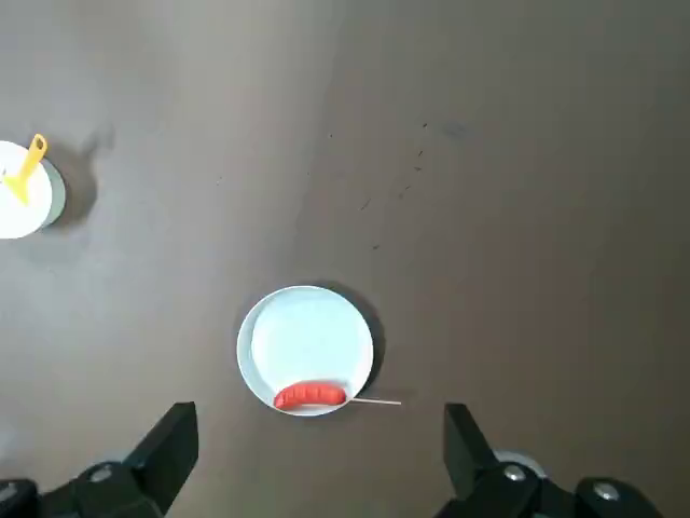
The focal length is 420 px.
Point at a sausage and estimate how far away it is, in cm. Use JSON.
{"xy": [305, 393], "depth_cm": 56.2}
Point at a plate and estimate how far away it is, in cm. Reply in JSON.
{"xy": [303, 334], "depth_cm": 57.3}
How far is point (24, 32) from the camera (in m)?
0.528
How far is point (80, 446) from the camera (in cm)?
60.1
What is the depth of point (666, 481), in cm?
59.7
